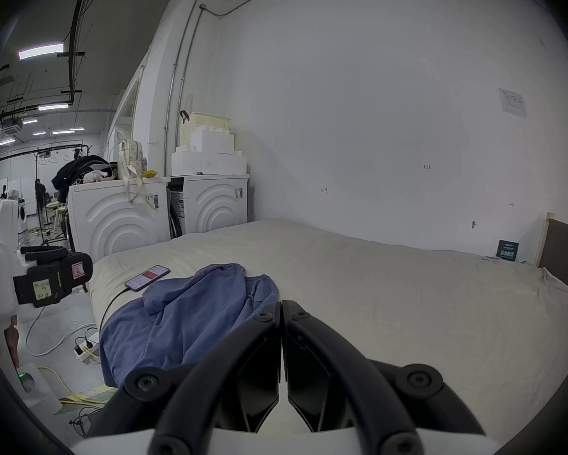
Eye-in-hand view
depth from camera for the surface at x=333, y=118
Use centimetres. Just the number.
110

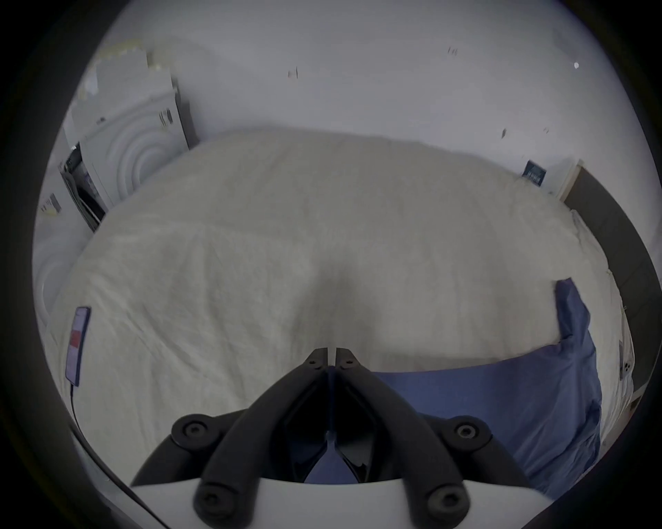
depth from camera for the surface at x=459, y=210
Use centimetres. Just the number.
34

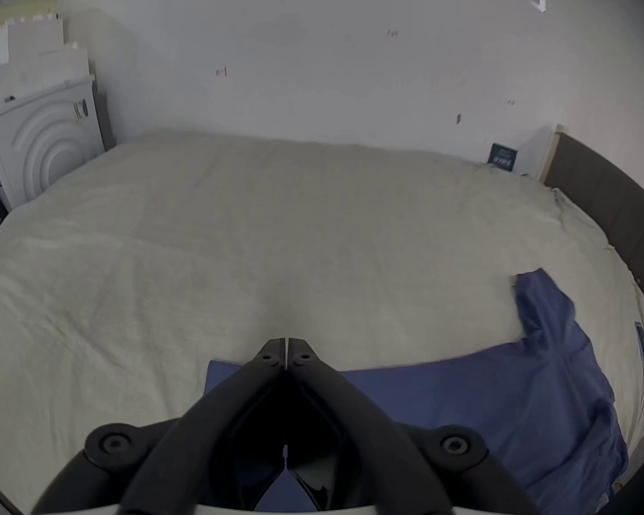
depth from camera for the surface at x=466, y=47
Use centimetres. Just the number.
64

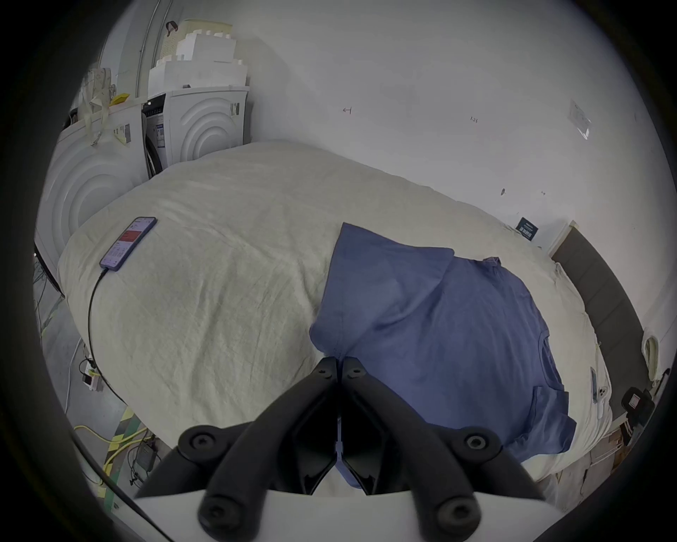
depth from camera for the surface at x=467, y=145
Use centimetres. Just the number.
77

